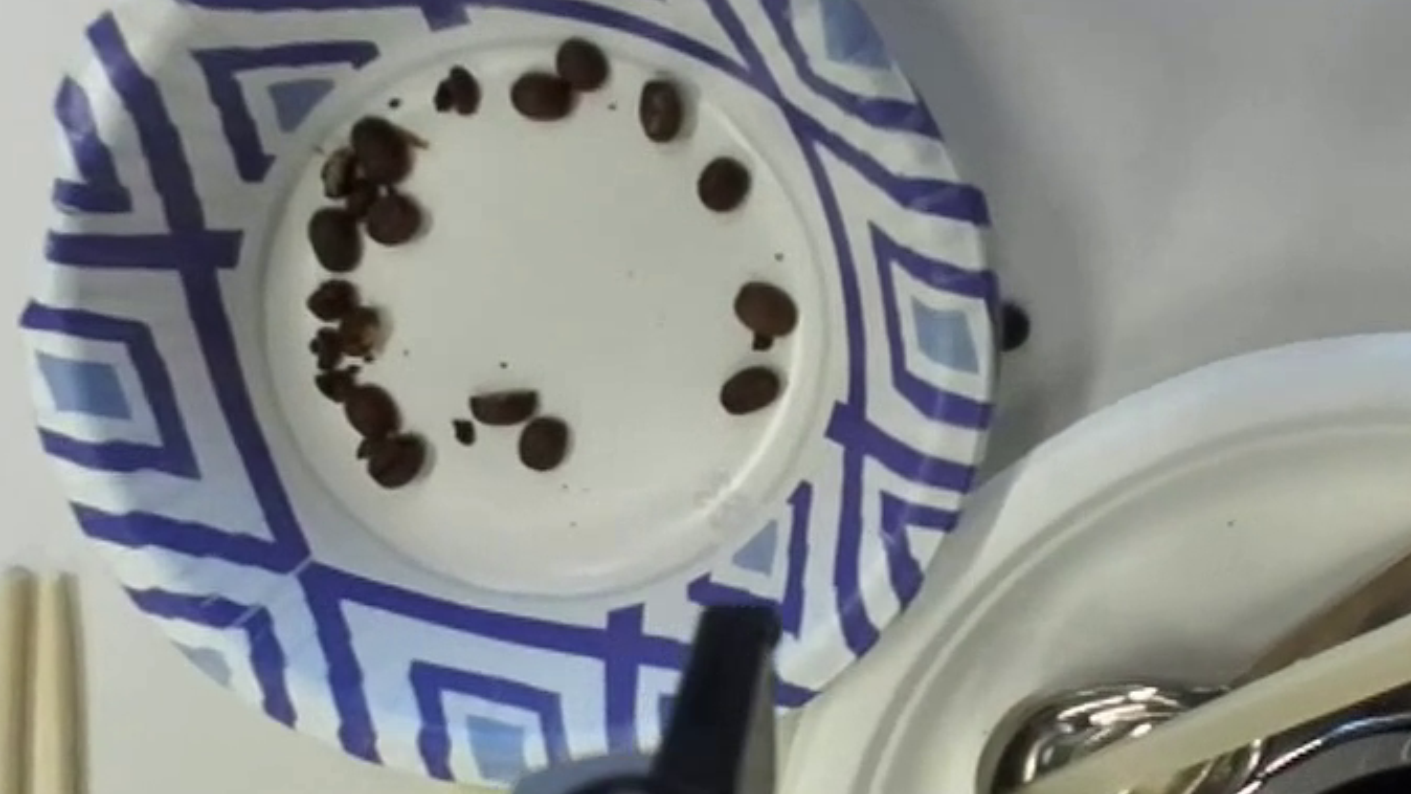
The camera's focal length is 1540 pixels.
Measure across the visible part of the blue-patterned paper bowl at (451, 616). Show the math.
Actual size: about 14.6 cm
Edges: (24, 326), (992, 296)
Size in pixels = sqrt((992 - 24)^2 + (326 - 296)^2) = 968 px
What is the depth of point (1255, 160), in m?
0.27
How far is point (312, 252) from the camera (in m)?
0.26
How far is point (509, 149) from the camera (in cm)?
26.2
